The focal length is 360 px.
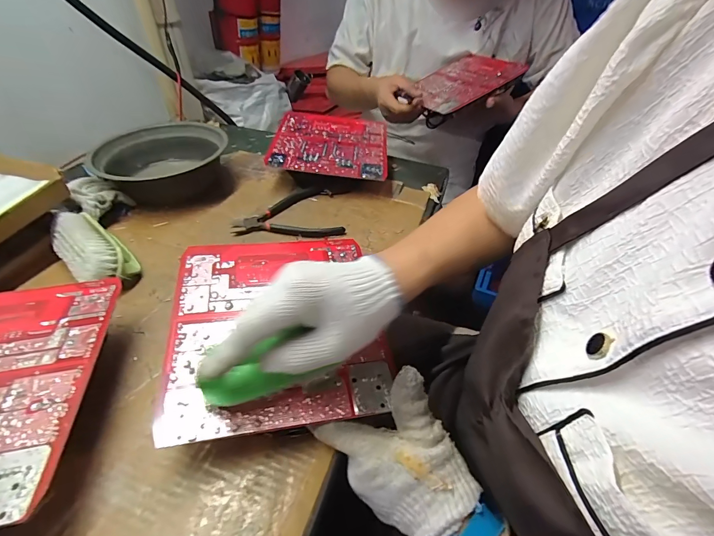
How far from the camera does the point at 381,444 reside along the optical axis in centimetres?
26.5

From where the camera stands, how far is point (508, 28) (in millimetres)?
733

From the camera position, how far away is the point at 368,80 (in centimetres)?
78.0

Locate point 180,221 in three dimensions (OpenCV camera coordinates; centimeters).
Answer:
(-24.4, -6.5, 49.7)

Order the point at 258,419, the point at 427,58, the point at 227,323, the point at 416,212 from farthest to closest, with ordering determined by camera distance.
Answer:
the point at 427,58 > the point at 416,212 > the point at 227,323 > the point at 258,419

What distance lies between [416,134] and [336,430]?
770 mm

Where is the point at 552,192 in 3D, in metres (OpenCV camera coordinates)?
(0.141, -0.054, 0.260)

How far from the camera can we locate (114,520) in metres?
0.244

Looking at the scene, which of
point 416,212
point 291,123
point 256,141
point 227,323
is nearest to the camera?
point 227,323

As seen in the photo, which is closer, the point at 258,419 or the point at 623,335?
the point at 623,335

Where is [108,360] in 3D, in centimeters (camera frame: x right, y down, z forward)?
(-23.2, 8.6, 33.5)

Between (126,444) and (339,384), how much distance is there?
171mm

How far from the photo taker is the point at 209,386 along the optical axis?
10.02 inches

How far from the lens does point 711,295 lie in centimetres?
14.6

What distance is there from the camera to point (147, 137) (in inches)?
22.91

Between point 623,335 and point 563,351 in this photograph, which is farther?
point 563,351

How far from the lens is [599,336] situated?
196mm

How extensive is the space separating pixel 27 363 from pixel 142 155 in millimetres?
407

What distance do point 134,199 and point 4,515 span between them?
0.411 meters

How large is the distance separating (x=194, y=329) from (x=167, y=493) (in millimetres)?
120

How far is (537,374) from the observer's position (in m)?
0.215

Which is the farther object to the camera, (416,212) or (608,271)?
(416,212)

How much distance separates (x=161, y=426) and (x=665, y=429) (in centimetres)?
29.5
